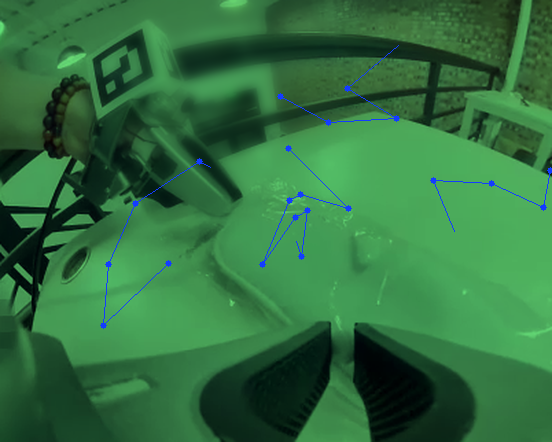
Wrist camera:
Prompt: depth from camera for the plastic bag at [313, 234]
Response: Approximately 20.0cm.

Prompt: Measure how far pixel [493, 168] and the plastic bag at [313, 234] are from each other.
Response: Around 32.5cm.

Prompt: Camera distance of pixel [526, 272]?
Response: Approximately 9.7cm.

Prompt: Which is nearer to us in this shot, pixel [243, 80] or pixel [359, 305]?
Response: That would be pixel [359, 305].

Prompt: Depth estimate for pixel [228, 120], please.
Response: Around 528.7cm.

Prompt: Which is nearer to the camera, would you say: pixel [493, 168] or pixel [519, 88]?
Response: pixel [493, 168]

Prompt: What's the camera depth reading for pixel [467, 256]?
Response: About 13.6cm from the camera.

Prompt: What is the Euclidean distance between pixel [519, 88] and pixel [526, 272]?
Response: ~273.6cm

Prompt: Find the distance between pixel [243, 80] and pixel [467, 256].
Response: That's roughly 620.9cm.

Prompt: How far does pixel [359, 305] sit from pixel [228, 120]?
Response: Just about 594.8cm.

